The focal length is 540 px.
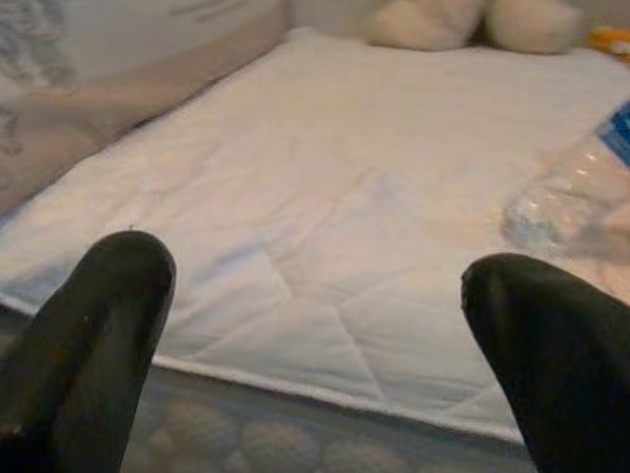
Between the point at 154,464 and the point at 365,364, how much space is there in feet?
0.70

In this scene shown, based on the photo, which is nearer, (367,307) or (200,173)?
(367,307)

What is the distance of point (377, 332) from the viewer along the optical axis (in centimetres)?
41.7

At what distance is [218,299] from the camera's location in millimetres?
436

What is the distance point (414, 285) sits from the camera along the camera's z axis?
1.456 ft

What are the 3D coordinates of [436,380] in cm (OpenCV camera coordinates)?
(8.9, 10.6, 40.0)

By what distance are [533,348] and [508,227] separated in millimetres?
448

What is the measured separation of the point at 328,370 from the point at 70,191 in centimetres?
34.1

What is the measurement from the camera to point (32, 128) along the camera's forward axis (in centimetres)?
53.2

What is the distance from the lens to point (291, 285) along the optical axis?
44.5 centimetres

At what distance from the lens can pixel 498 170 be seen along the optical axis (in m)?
0.63

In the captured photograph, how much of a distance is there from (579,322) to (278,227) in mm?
439

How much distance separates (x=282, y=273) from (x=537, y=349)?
1.235ft

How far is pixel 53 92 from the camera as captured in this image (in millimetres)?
565

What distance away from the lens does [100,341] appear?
6.9cm

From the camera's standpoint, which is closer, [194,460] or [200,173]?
[194,460]

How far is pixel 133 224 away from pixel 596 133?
411 millimetres

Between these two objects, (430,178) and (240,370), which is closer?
(240,370)

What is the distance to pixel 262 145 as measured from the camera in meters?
0.69

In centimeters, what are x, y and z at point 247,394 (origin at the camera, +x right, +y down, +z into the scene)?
(-5.3, 12.3, 41.4)

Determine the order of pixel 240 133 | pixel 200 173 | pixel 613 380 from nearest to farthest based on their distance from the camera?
pixel 613 380 < pixel 200 173 < pixel 240 133

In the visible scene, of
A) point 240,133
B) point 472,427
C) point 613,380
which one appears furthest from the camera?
point 240,133

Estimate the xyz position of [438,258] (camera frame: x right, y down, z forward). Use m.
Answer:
(0.106, 0.020, 0.470)
